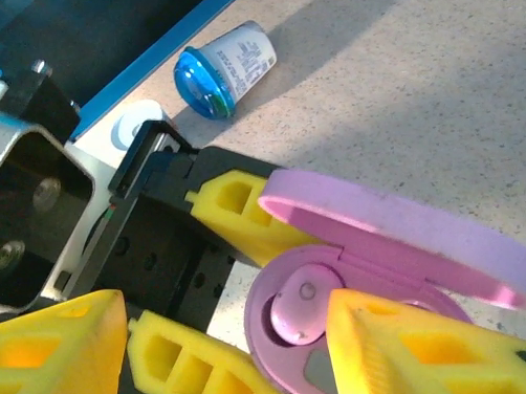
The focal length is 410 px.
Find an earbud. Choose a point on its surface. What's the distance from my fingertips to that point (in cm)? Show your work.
Where the fingertips would meet: pixel (225, 310), depth ≈ 9.3 cm
Earbud: pixel (303, 298), depth ≈ 10.5 cm
Forward = object depth − fingertip depth = 10.5 − 9.3 = 1.2 cm
Right of the fingertips ≈ 2.0 cm
Down from the fingertips ≈ 0.1 cm
Total distance = √(forward² + right² + down²) = √(1.2² + 2.0² + 0.1²) = 2.3 cm
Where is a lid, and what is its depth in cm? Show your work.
Location: (200, 85)
Edge pixels: (179, 60), (226, 116)
Span in the image = √((226 − 179)² + (116 − 60)²) = 73 px
Physical span ≈ 8.7 cm
Distance = focal length × physical span / span in the image = 410 × 8.7 / 73 = 48.9 cm
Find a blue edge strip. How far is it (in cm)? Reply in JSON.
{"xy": [174, 36], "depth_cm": 67.9}
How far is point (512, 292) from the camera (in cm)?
7.8
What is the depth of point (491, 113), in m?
0.385
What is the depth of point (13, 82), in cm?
10.9
